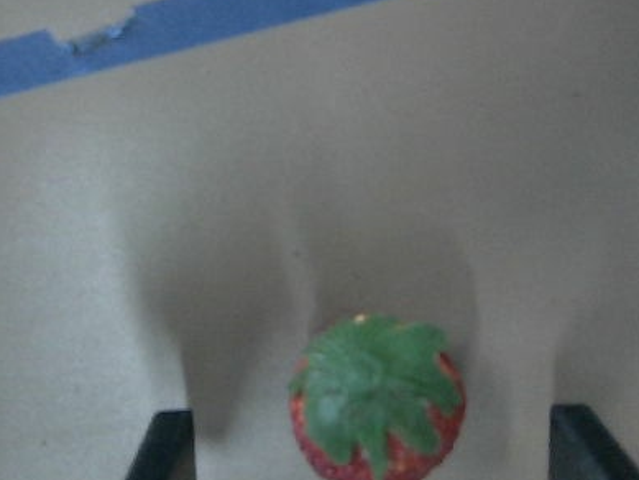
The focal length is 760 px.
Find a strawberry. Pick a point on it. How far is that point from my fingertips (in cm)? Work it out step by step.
Where the fingertips would meet: pixel (369, 440), depth: about 16.0 cm
Strawberry: pixel (376, 385), depth: about 12.8 cm
Ahead = object depth - fingertip depth = 12.8 - 16.0 = -3.2 cm
Right of the fingertips: about -0.1 cm
Down from the fingertips: about -2.1 cm
Distance = sqrt(ahead^2 + right^2 + down^2) = sqrt((-3.2)^2 + (-0.1)^2 + (-2.1)^2) = 3.8 cm
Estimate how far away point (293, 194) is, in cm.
14.6
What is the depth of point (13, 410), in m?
0.15
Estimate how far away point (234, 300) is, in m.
0.15
